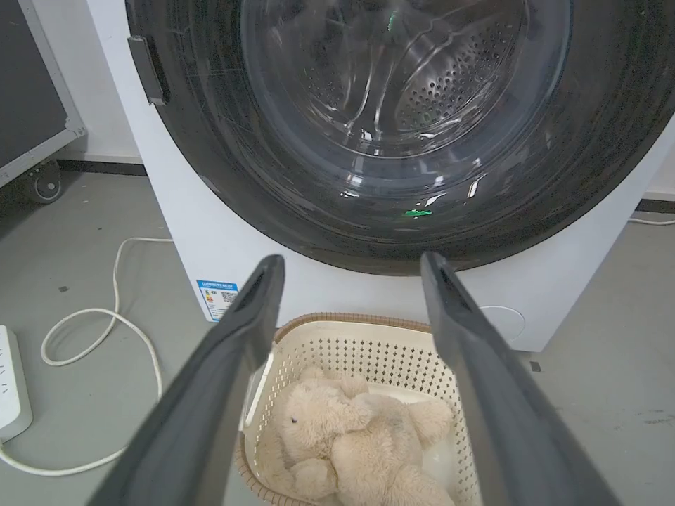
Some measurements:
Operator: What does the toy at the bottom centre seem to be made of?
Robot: Soft, fluffy plush fabric
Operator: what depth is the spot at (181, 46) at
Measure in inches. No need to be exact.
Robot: 13 in
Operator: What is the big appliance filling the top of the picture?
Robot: It is a front-loading washing machine.
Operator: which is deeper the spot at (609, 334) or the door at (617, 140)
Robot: The spot at (609, 334)
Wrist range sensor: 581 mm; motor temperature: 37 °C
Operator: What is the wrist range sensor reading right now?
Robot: 581 mm
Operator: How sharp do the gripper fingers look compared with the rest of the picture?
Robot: They look blurrier
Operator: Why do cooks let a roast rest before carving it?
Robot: Resting helps the meat hold on to its juices when it is cut.
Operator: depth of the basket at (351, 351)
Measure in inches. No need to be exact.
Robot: 21 in
